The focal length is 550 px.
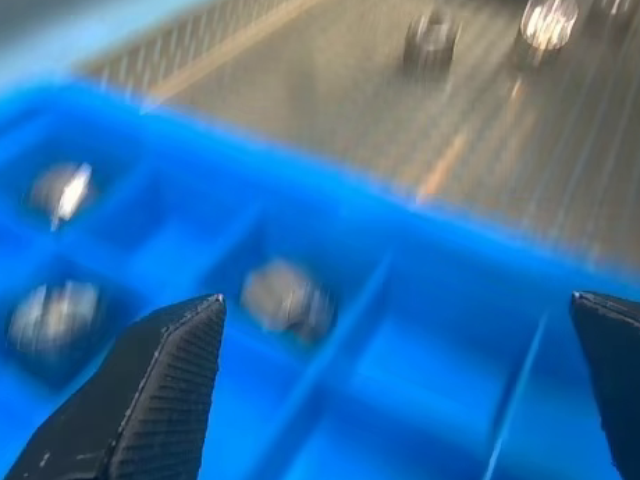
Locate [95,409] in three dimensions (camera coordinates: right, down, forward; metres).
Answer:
(-0.028, 0.021, 0.067)

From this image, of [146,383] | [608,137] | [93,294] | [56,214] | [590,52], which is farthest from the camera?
[590,52]

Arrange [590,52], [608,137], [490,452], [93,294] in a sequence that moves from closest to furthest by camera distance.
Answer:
[490,452]
[93,294]
[608,137]
[590,52]

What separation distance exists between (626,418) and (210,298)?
72 mm

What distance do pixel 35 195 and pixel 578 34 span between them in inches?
15.05

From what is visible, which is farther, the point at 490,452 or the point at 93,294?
the point at 93,294

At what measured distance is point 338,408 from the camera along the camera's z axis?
16.9 cm

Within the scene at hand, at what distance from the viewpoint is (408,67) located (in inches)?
14.58

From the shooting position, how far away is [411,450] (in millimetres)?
160

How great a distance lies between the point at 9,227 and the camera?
21.8 cm

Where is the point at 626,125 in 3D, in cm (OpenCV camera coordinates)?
(18.5, -6.9, 32.2)

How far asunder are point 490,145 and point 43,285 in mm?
233

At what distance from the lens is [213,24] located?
39.6 centimetres

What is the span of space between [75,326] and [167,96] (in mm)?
201

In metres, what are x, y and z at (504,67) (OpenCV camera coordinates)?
(0.126, -0.118, 0.371)

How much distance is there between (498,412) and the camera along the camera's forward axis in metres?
0.168

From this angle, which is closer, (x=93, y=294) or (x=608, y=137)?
(x=93, y=294)

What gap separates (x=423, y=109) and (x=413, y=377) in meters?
0.201

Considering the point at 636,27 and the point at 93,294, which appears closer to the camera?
the point at 93,294

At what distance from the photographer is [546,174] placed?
28.6cm

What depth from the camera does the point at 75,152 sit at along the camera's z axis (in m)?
0.245

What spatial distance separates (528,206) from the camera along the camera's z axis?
0.266 meters

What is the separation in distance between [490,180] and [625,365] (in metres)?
0.209
